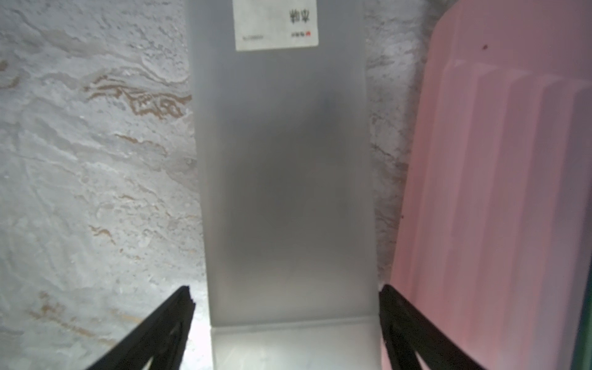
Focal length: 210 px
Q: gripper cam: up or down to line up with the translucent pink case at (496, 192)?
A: up
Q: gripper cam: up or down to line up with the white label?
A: up
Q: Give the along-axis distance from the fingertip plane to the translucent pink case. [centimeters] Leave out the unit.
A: 2.2
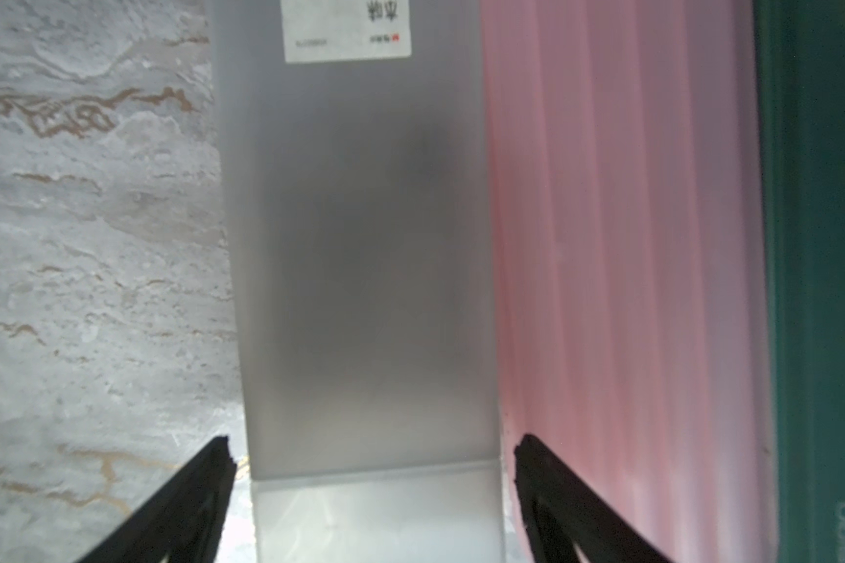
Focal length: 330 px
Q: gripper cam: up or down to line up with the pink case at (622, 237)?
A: up
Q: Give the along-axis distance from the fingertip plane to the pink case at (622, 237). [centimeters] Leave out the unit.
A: 4.2
